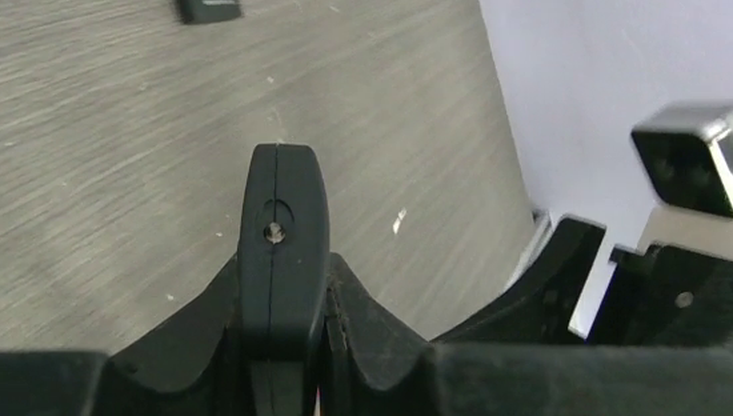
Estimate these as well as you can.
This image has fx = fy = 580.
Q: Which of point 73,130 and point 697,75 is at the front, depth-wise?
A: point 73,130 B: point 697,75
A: A
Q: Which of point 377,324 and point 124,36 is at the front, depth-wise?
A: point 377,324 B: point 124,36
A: A
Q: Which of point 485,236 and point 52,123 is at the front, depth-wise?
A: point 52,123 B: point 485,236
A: A
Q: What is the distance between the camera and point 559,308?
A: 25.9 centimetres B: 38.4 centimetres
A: A
